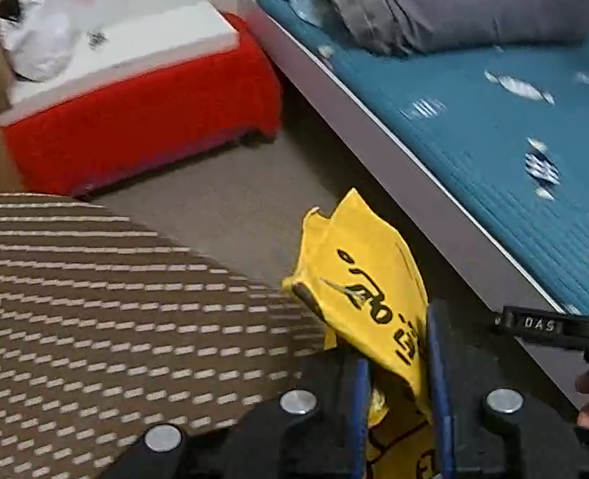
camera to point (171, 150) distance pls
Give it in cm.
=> 121.5
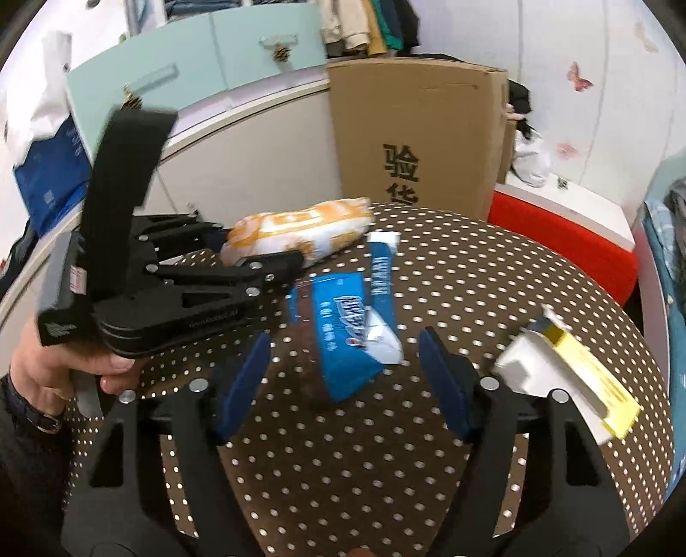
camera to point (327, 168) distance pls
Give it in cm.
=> 79.2
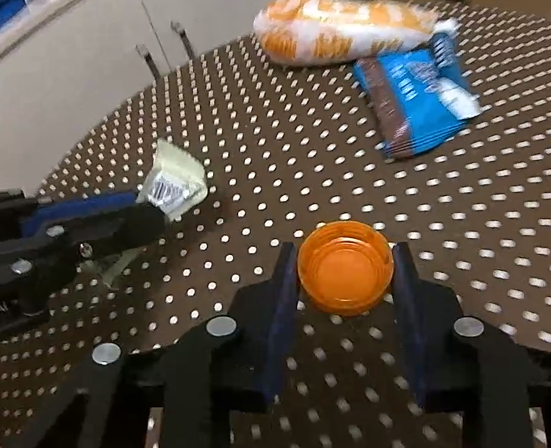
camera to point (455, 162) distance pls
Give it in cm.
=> 18.4
